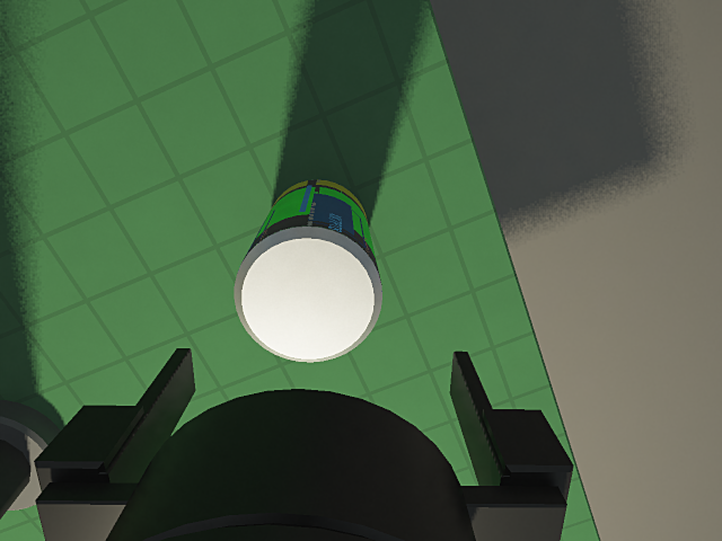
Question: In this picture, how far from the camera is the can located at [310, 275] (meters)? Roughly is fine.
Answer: 0.21 meters

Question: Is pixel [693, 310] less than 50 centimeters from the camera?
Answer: no

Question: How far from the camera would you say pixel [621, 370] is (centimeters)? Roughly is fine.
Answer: 113 centimeters

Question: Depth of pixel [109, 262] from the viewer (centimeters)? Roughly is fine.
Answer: 33 centimeters

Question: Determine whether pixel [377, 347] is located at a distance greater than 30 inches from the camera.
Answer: no

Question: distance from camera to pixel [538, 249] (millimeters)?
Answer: 1020 millimeters

